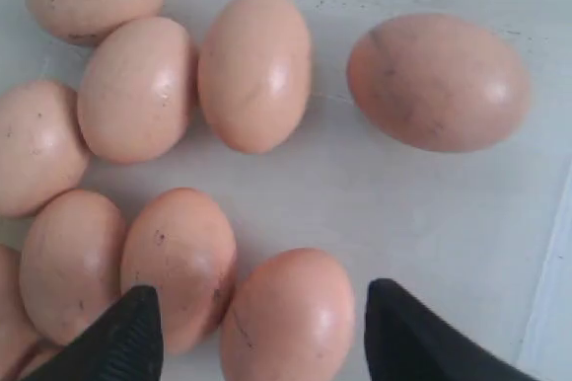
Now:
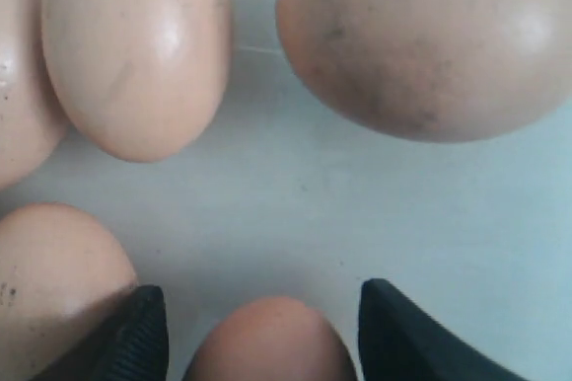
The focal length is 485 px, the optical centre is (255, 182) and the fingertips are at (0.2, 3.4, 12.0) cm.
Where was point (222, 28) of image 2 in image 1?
[308, 73]
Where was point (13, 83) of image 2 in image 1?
[170, 97]
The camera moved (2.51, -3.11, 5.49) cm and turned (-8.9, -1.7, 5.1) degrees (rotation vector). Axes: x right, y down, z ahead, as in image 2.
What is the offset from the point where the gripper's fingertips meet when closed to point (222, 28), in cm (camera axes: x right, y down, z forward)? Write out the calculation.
Same point in image 1: (308, 73)
Lens distortion: small
Corrected for the turn = (308, 73) rotated by (8.9, 1.7, -5.1) degrees = (312, -15)
Shift in x = 312 - 222 = 90 px
Pixels from centre = 312 - 255 = 57 px
Depth = (focal length * move right - pixels from centre * move ahead) / shift = (485 * 2.51 - 57 * 5.49) / 90 = (1217.35 - 312.93) / 90 = 904.42 / 90 = 10.0 cm
Right of the camera = (x - centre x) * depth / focal length = (222 - 255) * 10.0 / 485 = -0.7 cm
Down from the camera = (y - centre y) * depth / focal length = (28 - 182) * 10.0 / 485 = -3.2 cm
Offset = (right, down, depth) - fingertips = (-0.7, -3.2, 10.0) - (0.2, 3.4, 12.0) = (-0.9, -6.6, -2.0) cm
Between the fingers? no
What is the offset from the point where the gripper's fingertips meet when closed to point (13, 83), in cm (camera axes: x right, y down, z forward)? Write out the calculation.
Same point in image 1: (170, 97)
Lens distortion: small
Corrected for the turn = (170, 97) rotated by (8.9, 1.7, -5.1) degrees = (171, 25)
Shift in x = 171 - 13 = 158 px
Pixels from centre = 171 - 255 = -84 px
Depth = (focal length * move right - pixels from centre * move ahead) / shift = (485 * 2.51 - (-84) * 5.49) / 158 = (1217.35 - (-461.16)) / 158 = 1678.51 / 158 = 10.6 cm
Right of the camera = (x - centre x) * depth / focal length = (13 - 255) * 10.6 / 485 = -5.3 cm
Down from the camera = (y - centre y) * depth / focal length = (83 - 182) * 10.6 / 485 = -2.2 cm
Offset = (right, down, depth) - fingertips = (-5.3, -2.2, 10.6) - (0.2, 3.4, 12.0) = (-5.5, -5.6, -1.4) cm
Between the fingers? no
